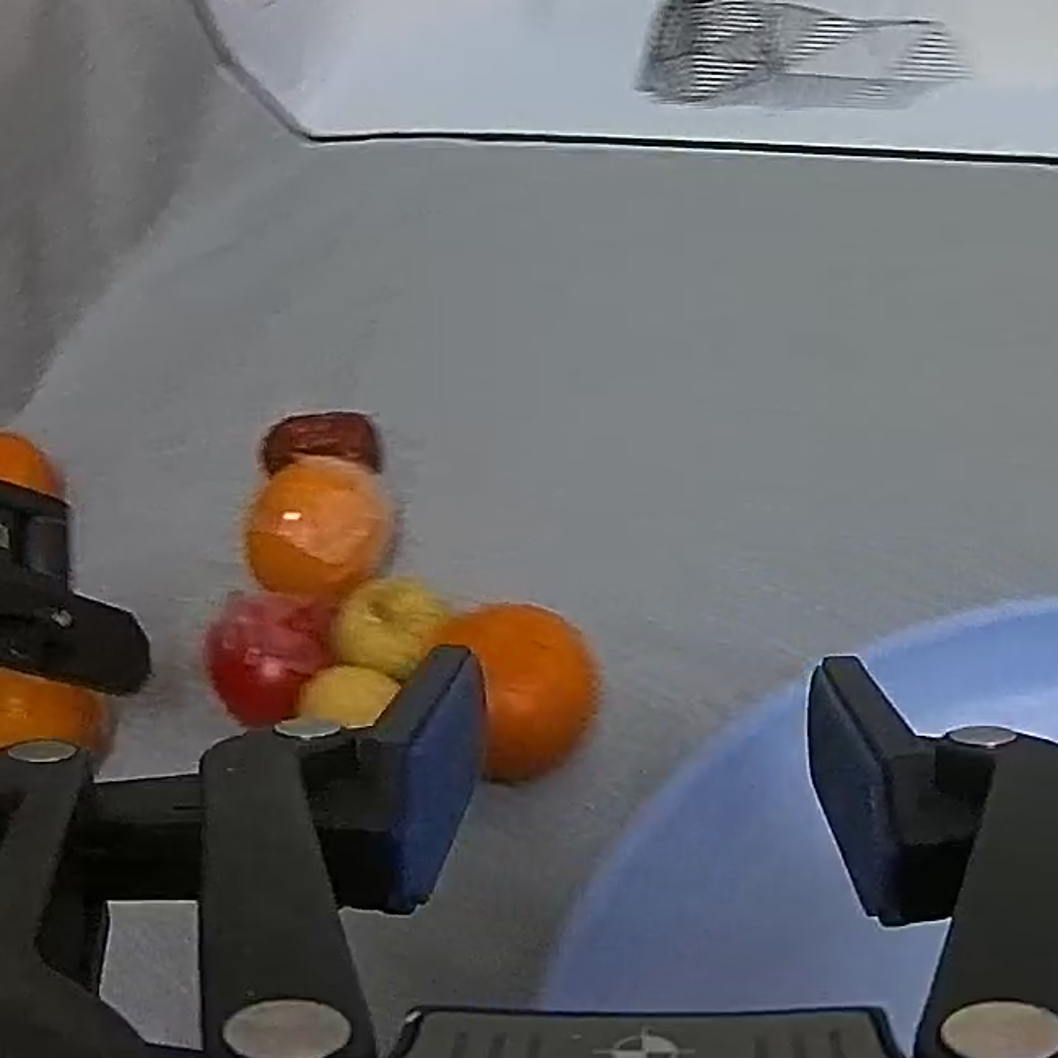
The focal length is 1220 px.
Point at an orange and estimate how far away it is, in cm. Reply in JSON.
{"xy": [537, 666], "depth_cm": 24.9}
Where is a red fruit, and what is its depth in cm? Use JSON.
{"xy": [266, 643], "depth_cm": 26.6}
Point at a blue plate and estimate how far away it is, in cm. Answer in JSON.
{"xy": [726, 900], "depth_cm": 21.9}
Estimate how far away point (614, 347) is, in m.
0.36
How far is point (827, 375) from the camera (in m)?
0.34
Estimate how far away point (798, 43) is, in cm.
45.9
